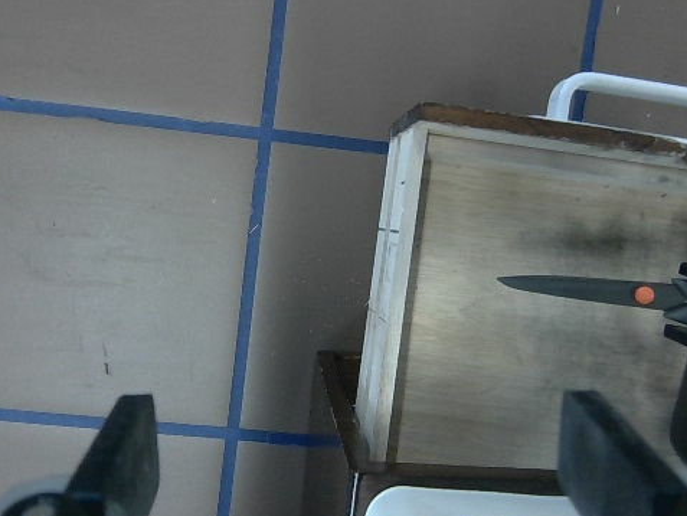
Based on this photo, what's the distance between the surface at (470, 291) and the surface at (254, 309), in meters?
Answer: 0.184 meters.
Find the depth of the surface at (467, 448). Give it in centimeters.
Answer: 41.7 centimeters.
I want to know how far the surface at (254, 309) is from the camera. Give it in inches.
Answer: 20.6 inches.
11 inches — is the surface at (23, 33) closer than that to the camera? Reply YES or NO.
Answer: NO.
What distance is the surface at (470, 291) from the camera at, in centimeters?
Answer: 41.3 centimeters.
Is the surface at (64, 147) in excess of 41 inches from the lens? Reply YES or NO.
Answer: NO.
